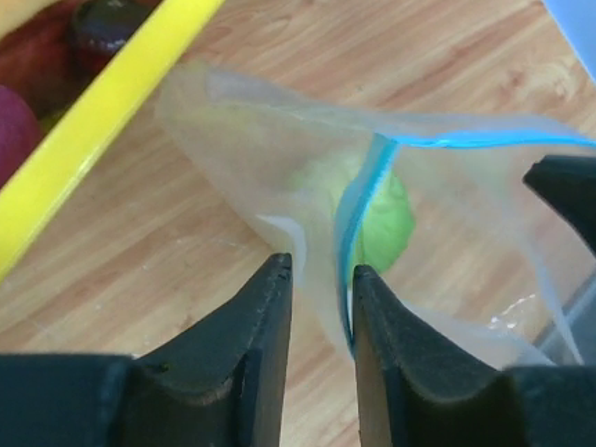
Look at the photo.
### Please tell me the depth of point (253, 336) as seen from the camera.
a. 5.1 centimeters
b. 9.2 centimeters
b. 9.2 centimeters

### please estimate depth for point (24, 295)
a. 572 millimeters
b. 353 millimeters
b. 353 millimeters

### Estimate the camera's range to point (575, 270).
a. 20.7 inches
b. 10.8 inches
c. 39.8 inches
a. 20.7 inches

